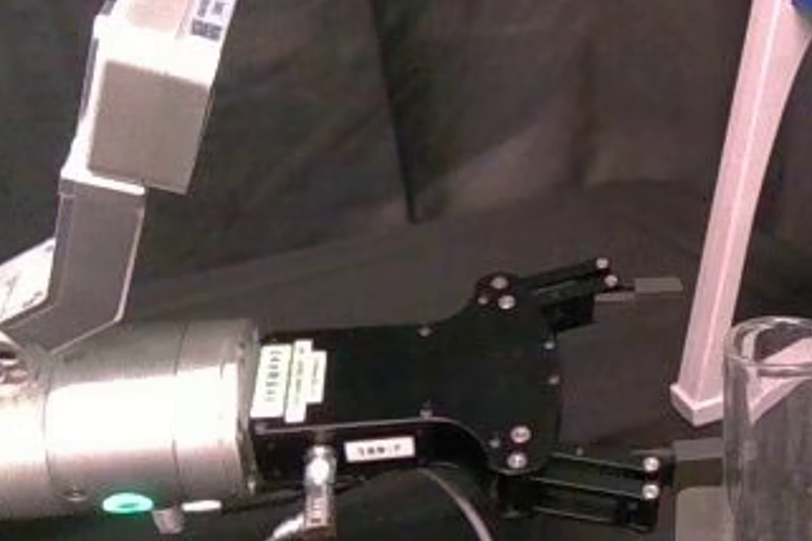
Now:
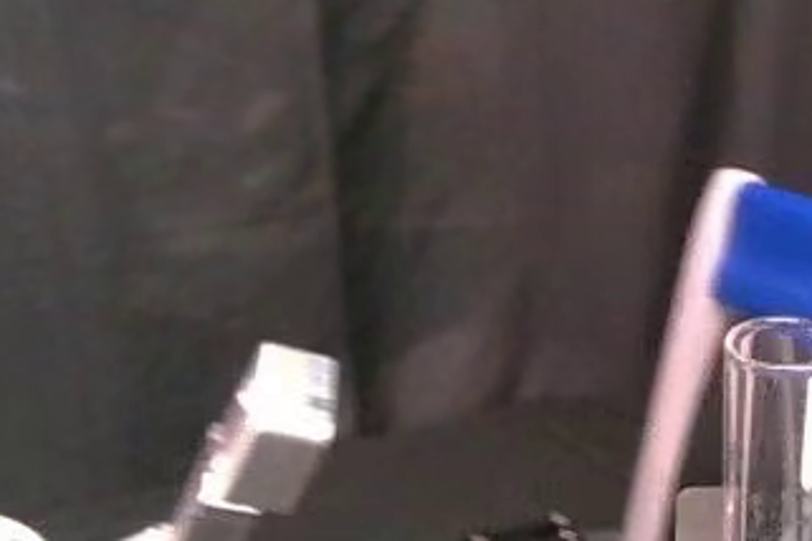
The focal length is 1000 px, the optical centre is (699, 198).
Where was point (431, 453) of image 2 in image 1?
[485, 236]
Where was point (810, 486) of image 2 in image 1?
moved
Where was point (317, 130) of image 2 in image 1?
out of view
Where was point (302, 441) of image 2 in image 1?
[179, 82]
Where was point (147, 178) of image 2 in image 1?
out of view
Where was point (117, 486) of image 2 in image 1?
[151, 268]
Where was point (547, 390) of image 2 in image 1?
[616, 175]
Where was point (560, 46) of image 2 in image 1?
out of view
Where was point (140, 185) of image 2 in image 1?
out of view
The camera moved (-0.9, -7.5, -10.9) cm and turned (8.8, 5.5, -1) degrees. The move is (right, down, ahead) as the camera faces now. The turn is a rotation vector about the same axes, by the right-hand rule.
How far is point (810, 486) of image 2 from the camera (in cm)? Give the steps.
In image 1: it moved, so can't triangulate
Depth ≈ 13.2 cm
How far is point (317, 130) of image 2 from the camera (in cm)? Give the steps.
In image 1: out of view, so can't triangulate
Depth ≈ 76.1 cm
